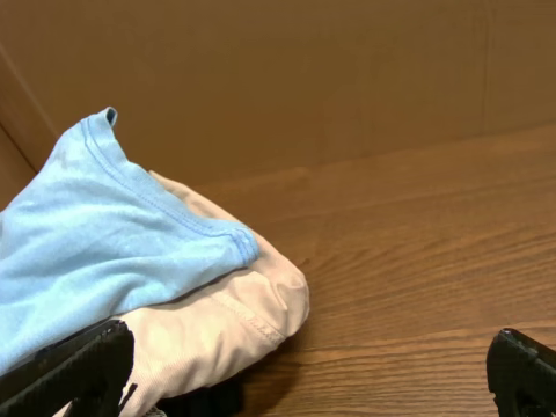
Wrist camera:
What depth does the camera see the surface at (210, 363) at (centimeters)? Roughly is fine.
The depth is 22 cm.

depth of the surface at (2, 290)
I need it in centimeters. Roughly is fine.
Close to 24 cm.

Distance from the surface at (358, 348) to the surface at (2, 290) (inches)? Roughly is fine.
9 in

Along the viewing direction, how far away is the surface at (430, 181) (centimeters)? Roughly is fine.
It's 48 cm away.

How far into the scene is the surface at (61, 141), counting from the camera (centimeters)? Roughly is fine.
33 cm from the camera.

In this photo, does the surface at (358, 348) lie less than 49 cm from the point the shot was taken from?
Yes

